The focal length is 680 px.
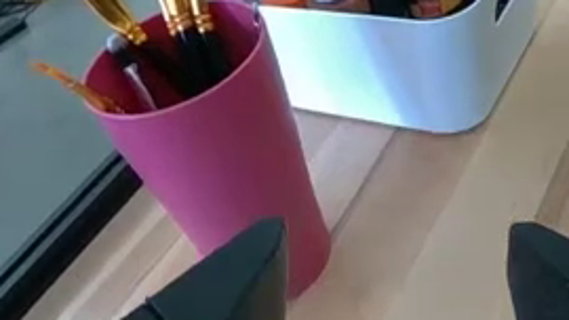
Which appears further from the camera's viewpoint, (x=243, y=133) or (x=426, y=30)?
(x=426, y=30)

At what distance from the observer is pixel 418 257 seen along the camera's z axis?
0.960 ft

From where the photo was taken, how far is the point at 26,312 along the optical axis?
14.64 inches

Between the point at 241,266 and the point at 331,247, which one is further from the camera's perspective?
the point at 331,247

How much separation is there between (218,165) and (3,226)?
5.542 ft

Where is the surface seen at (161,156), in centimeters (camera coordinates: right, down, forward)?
(-4.5, -0.1, 25.7)

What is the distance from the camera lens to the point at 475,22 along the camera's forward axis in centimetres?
29.6

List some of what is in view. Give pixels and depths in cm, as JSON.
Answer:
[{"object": "magenta cup", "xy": [209, 133], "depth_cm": 25.2}, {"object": "white tray", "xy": [441, 49], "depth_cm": 29.9}]

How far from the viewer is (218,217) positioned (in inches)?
11.06

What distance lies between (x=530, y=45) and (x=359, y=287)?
0.159 m

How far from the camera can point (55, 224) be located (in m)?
0.378

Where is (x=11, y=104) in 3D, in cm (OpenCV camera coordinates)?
(-84.2, -17.6, 217.9)

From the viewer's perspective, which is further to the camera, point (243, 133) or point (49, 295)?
point (49, 295)

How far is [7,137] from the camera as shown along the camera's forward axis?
2.064m

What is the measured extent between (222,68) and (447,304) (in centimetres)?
13.2

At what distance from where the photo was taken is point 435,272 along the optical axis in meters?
0.285

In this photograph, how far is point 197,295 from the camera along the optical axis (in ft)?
0.260

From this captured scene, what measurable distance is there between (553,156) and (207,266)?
248mm
